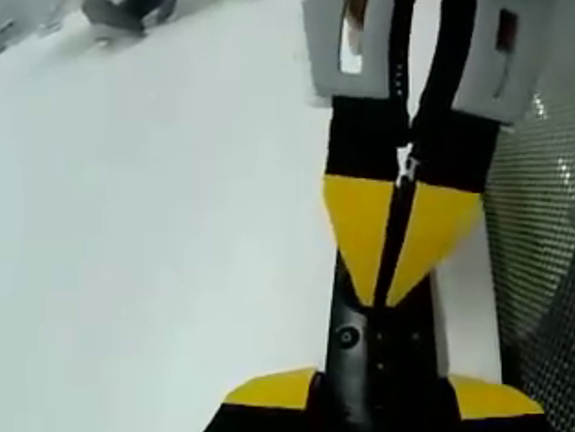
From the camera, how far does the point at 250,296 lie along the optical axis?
6.82 inches

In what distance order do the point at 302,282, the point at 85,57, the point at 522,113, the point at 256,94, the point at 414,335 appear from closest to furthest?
1. the point at 522,113
2. the point at 414,335
3. the point at 302,282
4. the point at 256,94
5. the point at 85,57

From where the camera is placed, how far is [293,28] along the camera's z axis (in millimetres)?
449

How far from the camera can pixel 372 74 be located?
112 millimetres

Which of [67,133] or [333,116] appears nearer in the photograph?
[333,116]

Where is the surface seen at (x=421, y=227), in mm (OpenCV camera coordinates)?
(46, 4, 128)

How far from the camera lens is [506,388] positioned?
0.086 m

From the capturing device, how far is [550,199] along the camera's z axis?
0.167 meters

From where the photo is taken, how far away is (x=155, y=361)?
155mm

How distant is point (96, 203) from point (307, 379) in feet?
0.646

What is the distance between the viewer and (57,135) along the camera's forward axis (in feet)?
1.074

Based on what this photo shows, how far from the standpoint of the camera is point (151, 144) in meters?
0.283

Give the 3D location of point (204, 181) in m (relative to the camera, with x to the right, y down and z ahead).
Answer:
(-0.052, -0.021, 0.240)

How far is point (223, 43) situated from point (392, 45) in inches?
14.95

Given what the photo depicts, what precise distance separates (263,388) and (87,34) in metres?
0.792

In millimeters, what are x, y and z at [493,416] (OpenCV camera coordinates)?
(46, 51, 76)

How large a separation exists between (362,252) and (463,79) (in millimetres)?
69

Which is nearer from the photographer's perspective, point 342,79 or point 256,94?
point 342,79

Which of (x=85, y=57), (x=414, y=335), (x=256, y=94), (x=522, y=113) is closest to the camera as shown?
(x=522, y=113)

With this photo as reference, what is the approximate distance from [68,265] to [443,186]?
0.204 meters

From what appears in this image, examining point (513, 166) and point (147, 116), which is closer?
point (513, 166)

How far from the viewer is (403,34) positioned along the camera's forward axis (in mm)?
117

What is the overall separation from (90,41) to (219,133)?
1.658 ft
